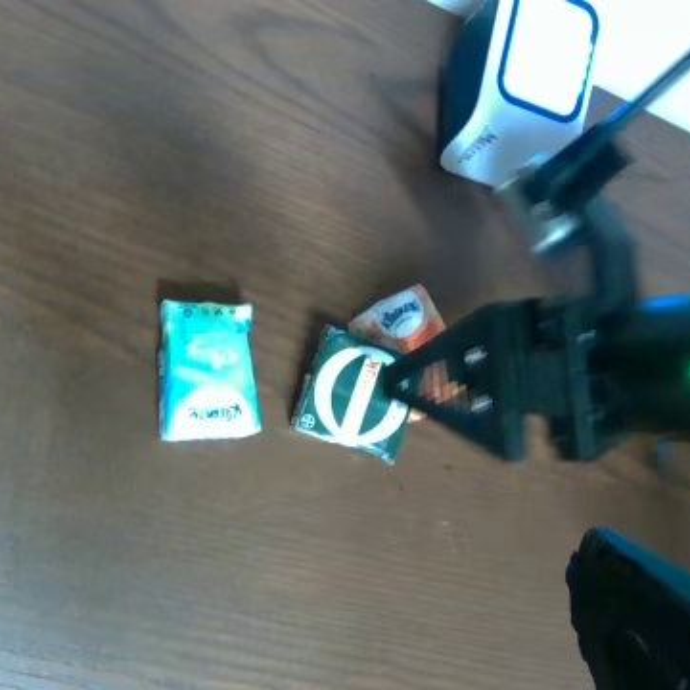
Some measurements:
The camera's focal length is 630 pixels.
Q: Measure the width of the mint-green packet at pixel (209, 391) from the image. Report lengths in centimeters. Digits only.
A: 5.0
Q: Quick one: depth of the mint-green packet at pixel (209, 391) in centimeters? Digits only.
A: 33.3
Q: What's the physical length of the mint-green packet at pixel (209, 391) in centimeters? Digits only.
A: 7.3
